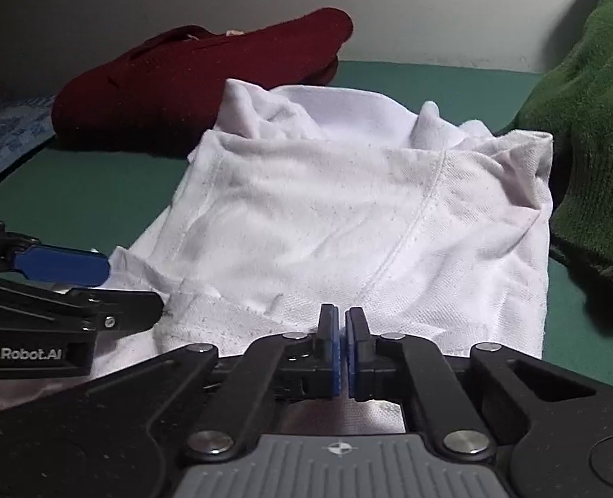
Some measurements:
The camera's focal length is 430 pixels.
Distance from camera: which is greater, the surface at (600, 256) or the surface at (315, 141)? Tell me briefly.
It's the surface at (315, 141).
the surface at (406, 70) vs the surface at (264, 214), which is further away
Tell me briefly.
The surface at (406, 70) is the more distant one.
What is the direct line distance between the surface at (207, 451) and the surface at (600, 256)? Tell me briefly.
They're about 19.9 cm apart.
Is the surface at (295, 366) farther from the camera than the surface at (207, 451)? (Y/N)
Y
Checking: how far is the surface at (294, 199) from my camera right now? Tell me briefly.
The camera is 24.8 cm from the surface at (294, 199).
Give an estimate of the distance between the surface at (315, 141) and the surface at (295, 366). Tell me briefly.
Estimated: 19.9 cm.
